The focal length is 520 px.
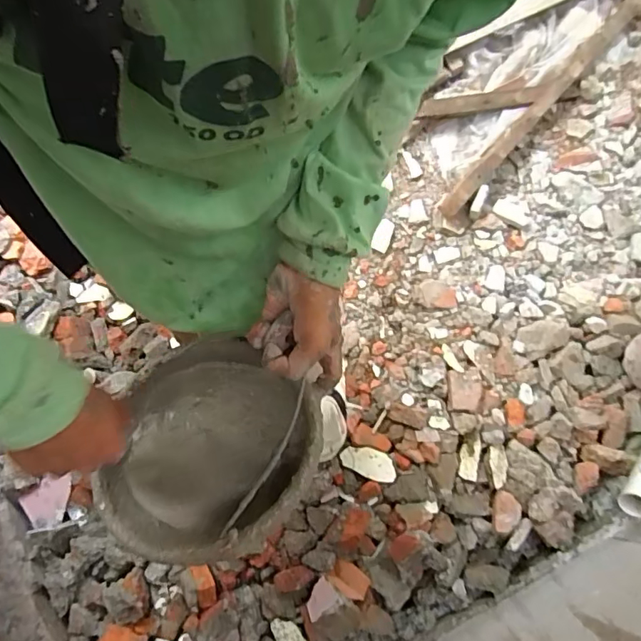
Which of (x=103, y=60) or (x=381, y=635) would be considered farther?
(x=381, y=635)

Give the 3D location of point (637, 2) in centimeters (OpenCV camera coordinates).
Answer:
(91.5, -92.2, 158.4)

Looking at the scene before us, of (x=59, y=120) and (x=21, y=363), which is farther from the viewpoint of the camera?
(x=21, y=363)

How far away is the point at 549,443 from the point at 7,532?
135.3 cm

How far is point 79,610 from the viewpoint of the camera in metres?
1.21

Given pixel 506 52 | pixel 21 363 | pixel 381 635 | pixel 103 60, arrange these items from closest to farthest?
pixel 103 60
pixel 21 363
pixel 381 635
pixel 506 52

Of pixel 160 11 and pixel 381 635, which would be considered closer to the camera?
pixel 160 11

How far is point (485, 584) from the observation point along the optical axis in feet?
4.11

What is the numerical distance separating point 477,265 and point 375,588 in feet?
2.84

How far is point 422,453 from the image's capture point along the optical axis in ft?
4.31

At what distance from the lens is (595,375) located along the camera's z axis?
1.38 metres

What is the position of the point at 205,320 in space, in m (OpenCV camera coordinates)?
(-0.131, 0.000, 0.580)

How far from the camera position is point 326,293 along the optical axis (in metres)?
0.44

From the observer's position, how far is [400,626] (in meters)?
1.26

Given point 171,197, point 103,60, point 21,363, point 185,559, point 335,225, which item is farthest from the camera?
point 185,559

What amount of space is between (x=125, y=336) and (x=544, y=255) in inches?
45.11

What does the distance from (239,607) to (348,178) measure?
3.690 ft

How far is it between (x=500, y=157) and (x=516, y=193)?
109mm

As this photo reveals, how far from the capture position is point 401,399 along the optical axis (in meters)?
1.34

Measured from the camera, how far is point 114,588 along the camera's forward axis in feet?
3.91

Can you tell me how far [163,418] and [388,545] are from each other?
34.29 inches

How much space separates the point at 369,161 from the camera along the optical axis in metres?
0.41

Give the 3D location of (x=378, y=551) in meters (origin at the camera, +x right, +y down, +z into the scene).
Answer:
(0.140, 0.564, 1.260)
